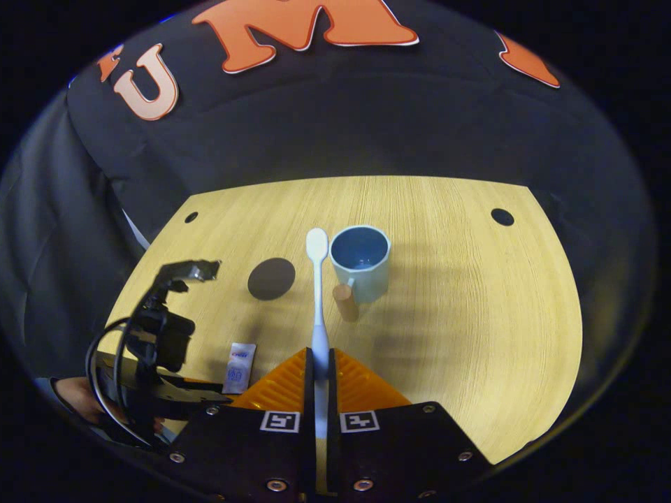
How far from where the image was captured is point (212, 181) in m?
0.601

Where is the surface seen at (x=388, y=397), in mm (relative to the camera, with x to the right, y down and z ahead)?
(27, 77, 81)

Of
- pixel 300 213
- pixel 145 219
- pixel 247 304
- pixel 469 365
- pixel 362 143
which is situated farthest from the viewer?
pixel 145 219

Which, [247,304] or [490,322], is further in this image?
[247,304]

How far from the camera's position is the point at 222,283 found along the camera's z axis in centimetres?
38.0

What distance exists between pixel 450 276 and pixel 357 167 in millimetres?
332

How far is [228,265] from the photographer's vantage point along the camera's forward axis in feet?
1.345

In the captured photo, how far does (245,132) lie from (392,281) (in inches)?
18.20

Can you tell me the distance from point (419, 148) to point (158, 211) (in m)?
0.852

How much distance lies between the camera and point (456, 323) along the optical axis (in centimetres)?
25.8

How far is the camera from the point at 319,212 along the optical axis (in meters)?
0.465

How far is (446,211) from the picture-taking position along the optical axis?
39.8 cm

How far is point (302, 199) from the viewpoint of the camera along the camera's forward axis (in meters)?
0.509

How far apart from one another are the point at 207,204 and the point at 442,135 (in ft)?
2.186

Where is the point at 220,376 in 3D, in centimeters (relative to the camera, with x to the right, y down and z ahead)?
(-16.9, 21.5, 25.4)

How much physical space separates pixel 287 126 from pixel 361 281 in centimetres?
37.7

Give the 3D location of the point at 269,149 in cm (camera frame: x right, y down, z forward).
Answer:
(-14.9, -27.2, 45.7)

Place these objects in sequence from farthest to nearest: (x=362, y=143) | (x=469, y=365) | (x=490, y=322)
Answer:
(x=362, y=143) > (x=490, y=322) > (x=469, y=365)

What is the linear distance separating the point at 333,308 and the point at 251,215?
341mm

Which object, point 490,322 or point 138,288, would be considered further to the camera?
point 138,288

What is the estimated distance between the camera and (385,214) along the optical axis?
0.423 meters

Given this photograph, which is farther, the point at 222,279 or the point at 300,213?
the point at 300,213

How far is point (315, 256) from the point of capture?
170 millimetres
